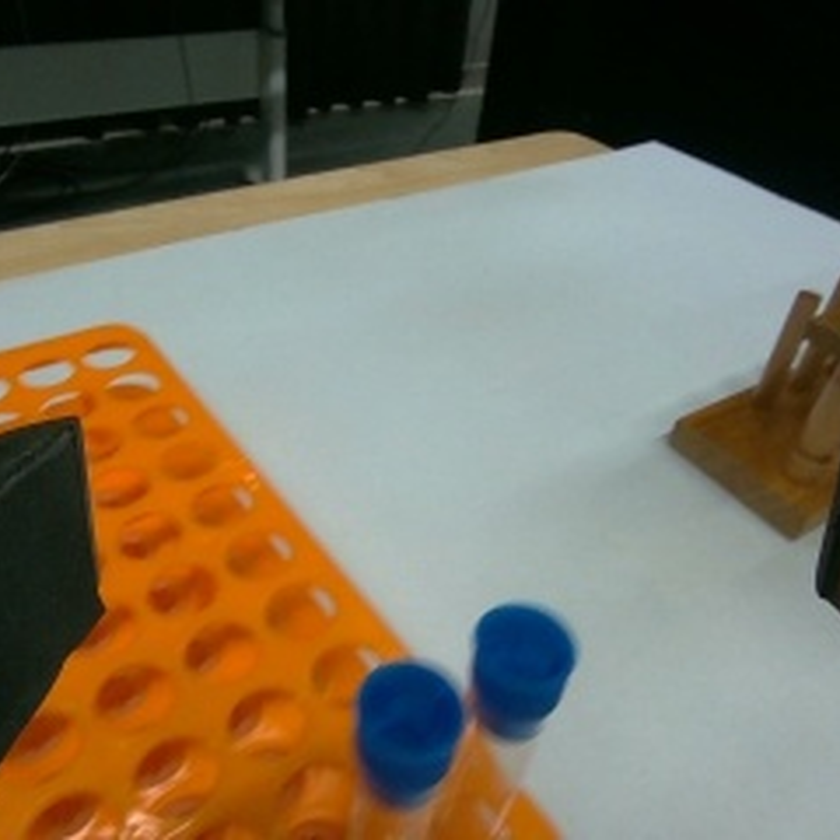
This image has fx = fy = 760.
Operator: Report the depth value at the blue cap at (526, 645).
(A) 3 centimeters
(B) 6 centimeters
(C) 12 centimeters
Robot: C
